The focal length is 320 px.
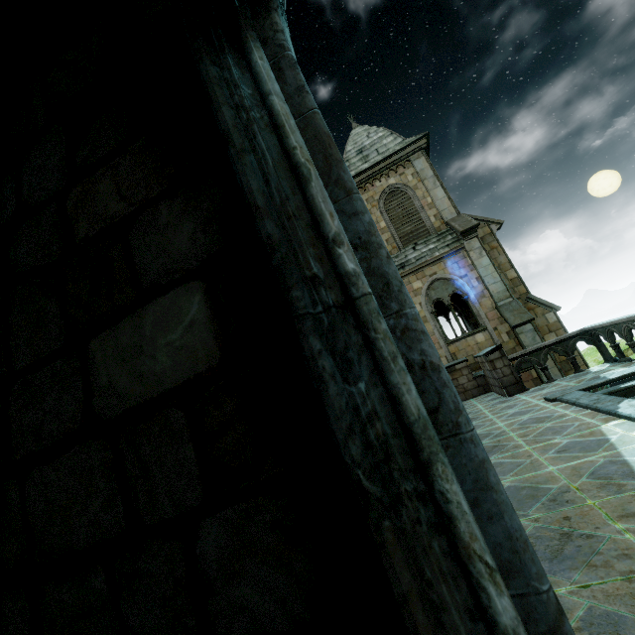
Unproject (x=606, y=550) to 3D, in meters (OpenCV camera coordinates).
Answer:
(2.38, 1.92, 2.62)

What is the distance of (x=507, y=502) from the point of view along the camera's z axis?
0.74m

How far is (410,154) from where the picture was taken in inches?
687

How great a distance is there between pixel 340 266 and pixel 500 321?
15.7 m

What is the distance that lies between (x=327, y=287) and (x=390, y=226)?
58.1 ft

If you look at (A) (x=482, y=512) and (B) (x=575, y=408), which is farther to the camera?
(B) (x=575, y=408)

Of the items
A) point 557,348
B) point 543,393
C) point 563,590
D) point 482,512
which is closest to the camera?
point 482,512

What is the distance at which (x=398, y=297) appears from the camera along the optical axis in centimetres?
88

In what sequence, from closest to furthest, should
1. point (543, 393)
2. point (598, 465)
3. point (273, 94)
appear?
point (273, 94)
point (598, 465)
point (543, 393)

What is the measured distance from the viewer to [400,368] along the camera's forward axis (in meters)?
0.73

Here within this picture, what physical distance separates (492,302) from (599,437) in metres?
10.6

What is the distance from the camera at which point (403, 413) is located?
708 millimetres

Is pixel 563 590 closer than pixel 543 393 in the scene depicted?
Yes

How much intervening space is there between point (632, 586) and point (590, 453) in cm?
272

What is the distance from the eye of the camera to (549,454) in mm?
4910

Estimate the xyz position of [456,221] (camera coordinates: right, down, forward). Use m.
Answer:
(6.87, -4.72, 15.64)

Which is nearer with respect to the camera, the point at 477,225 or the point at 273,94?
the point at 273,94

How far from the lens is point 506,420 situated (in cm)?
796

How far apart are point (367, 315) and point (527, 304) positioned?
16879 millimetres

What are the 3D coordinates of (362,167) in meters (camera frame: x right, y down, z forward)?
(2.63, -8.74, 18.47)

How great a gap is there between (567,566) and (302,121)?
3.76 meters

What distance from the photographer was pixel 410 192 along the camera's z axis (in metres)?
17.3

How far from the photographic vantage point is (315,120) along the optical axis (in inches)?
41.5
